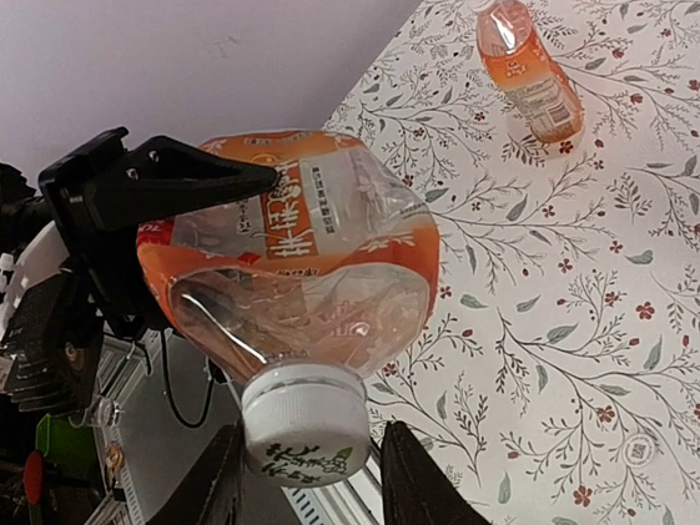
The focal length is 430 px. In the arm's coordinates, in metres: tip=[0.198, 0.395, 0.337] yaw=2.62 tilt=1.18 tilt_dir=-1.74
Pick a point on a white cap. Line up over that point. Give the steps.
White cap: pixel (306, 413)
Going straight down, the gripper lands at: (311, 440)
Error right in the picture ≈ 0.012 m
Error up in the picture ≈ 0.003 m
Picture right, in the arm's axes = (cos(yaw), sin(yaw)) = (cos(2.62), sin(2.62)) = (-0.867, 0.498)
Picture up, in the arm's axes = (-sin(yaw), cos(yaw)) = (-0.498, -0.867)
Move = error right × picture right + error up × picture up = 0.012 × (-0.867, 0.498) + 0.003 × (-0.498, -0.867) = (-0.012, 0.003) m
Target = tip + move = (0.198, 0.395) + (-0.012, 0.003) = (0.186, 0.398) m
Length of the move = √((-0.012)² + 0.003²) = 0.012 m
Lined up to begin with (within 0.02 m)? 0.012 < 0.02, so yes
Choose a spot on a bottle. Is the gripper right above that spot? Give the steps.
Bottle: pixel (517, 60)
Going straight down, the gripper lands at: (311, 440)
Error right in the picture ≈ 0.091 m
Error up in the picture ≈ 0.289 m
Picture right, in the arm's axes = (cos(yaw), sin(yaw)) = (cos(2.62), sin(2.62)) = (-0.867, 0.498)
Picture up, in the arm's axes = (-sin(yaw), cos(yaw)) = (-0.498, -0.867)
Move = error right × picture right + error up × picture up = 0.091 × (-0.867, 0.498) + 0.289 × (-0.498, -0.867) = (-0.223, -0.205) m
Target = tip + move = (0.198, 0.395) + (-0.223, -0.205) = (-0.025, 0.190) m
Length of the move = √((-0.223)² + (-0.205)²) = 0.303 m
Lined up (within 0.02 m)? 0.303 ≥ 0.02, so no
